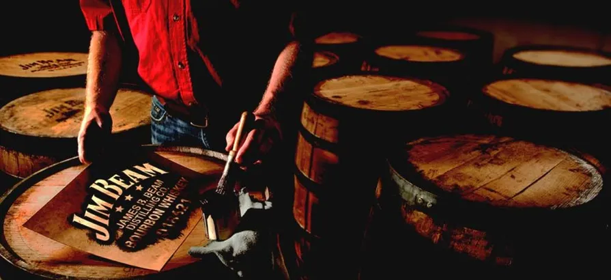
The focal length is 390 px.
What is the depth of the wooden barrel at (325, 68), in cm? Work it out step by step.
Opposite edges: (319, 51), (319, 80)
Actual size ≈ 21.4 cm
Size in pixels = 80 - 51 = 29 px
Distance = focal length · actual size / size in pixels = 390 · 21.4 / 29 = 287.8 cm
